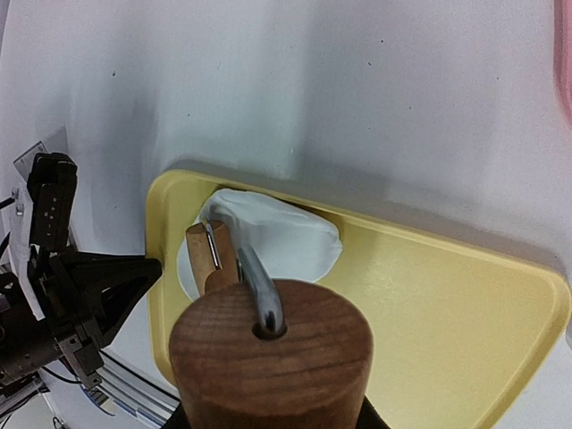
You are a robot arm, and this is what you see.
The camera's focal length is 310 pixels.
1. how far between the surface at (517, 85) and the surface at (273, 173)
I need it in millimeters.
166
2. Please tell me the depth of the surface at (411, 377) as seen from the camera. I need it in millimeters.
185
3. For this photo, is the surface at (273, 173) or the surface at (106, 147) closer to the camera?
surface at (273, 173)
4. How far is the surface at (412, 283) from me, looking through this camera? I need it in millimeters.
174
